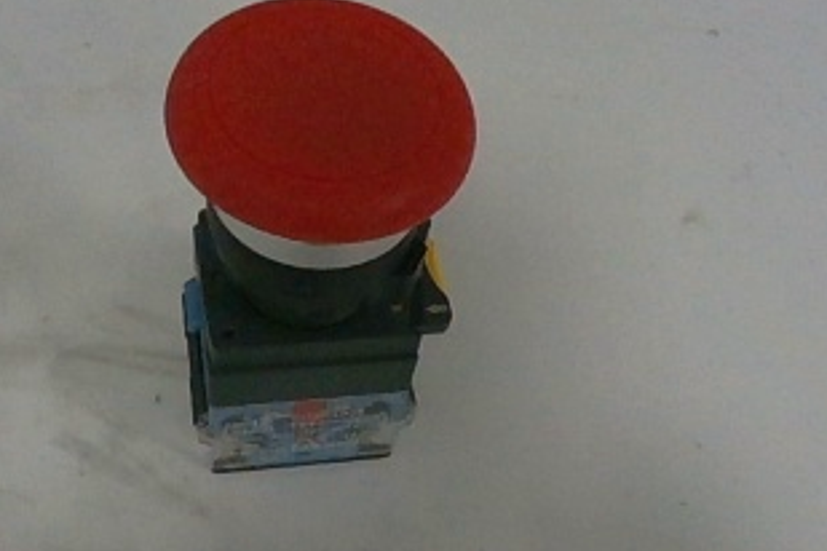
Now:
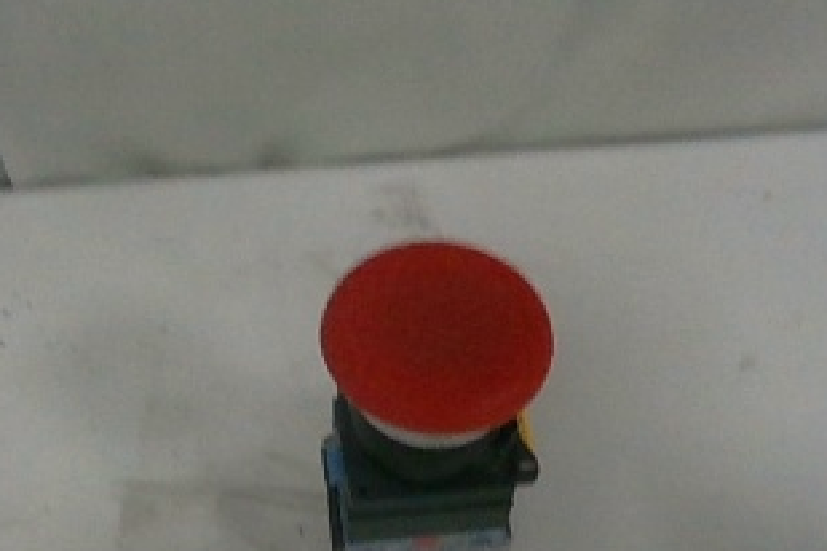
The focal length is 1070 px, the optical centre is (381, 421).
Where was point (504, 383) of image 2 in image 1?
[409, 180]
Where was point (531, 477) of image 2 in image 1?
[441, 324]
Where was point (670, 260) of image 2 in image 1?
[603, 100]
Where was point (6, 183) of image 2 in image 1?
out of view
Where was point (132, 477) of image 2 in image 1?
out of view
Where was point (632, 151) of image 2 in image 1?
out of view
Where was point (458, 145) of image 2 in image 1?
out of view
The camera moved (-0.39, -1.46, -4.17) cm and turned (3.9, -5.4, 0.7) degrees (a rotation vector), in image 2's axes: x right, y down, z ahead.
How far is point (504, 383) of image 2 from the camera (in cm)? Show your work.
Same point in image 1: (409, 180)
Lens distortion: small
Without the rotation = (409, 180) rotated by (-3.9, 5.4, -0.7) degrees = (507, 253)
Parallax in y = 253 - 383 = -130 px
Pixels from centre = 253 - 421 = -168 px
Depth = (focal length × move down - pixels from centre × move ahead) / parallax = (1070 × (-1.46) - (-168) × (-4.17)) / (-130) = (-1562.2 - 700.56) / (-130) = -2262.76 / (-130) = 17.4 cm
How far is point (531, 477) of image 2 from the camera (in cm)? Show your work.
Same point in image 1: (441, 324)
Lens distortion: small
Without the rotation = (441, 324) rotated by (-3.9, 5.4, -0.7) degrees = (542, 395)
Parallax in y = 395 - 477 = -82 px
Pixels from centre = 395 - 421 = -26 px
Depth = (focal length × move down - pixels from centre × move ahead) / parallax = (1070 × (-1.46) - (-26) × (-4.17)) / (-82) = (-1562.2 - 108.42) / (-82) = -1670.62 / (-82) = 20.4 cm
